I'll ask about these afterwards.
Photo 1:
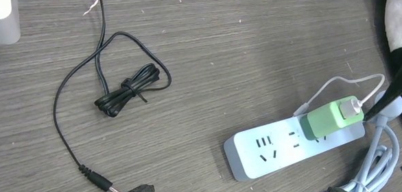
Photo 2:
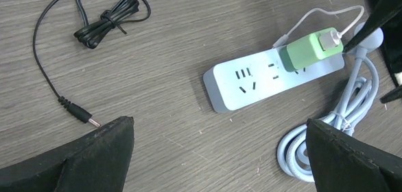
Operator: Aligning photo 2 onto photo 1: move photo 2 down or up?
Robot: down
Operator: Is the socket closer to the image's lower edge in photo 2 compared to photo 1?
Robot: no
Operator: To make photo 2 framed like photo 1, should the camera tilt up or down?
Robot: up
